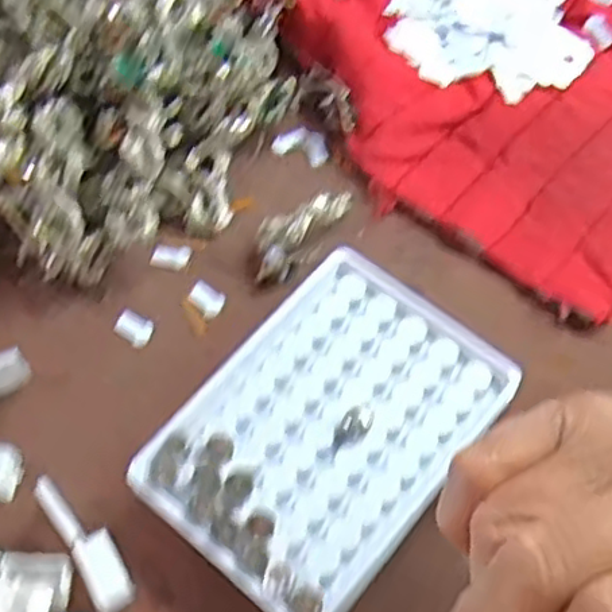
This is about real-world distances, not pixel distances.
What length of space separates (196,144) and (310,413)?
0.163m

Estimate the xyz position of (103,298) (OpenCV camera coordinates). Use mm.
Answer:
(-94, -3, 379)

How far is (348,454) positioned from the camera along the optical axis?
315 mm

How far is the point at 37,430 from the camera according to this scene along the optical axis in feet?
1.146

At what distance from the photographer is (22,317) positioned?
14.78 inches

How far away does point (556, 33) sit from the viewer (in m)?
0.423

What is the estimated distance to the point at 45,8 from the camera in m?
0.409

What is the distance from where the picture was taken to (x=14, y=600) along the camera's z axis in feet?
0.987

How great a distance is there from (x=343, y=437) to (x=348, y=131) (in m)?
0.157

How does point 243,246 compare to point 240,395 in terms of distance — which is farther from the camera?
point 243,246

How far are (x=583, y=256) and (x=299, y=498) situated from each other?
167 mm

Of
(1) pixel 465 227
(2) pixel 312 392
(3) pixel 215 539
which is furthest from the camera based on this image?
(1) pixel 465 227

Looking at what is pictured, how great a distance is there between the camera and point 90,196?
0.385m

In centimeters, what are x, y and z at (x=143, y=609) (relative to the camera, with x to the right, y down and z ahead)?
(-6.2, 11.7, 31.2)

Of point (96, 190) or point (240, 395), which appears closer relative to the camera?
point (240, 395)

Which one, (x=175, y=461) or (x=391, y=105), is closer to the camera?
(x=175, y=461)

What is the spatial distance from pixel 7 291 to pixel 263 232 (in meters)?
0.124

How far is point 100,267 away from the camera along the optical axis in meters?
0.380

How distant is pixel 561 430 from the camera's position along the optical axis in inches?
8.41

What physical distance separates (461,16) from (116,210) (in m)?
0.203

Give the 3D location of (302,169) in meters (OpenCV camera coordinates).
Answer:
(-0.002, -0.068, 0.406)

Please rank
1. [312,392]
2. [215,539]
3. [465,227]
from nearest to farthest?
[215,539]
[312,392]
[465,227]

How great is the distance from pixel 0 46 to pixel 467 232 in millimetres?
253
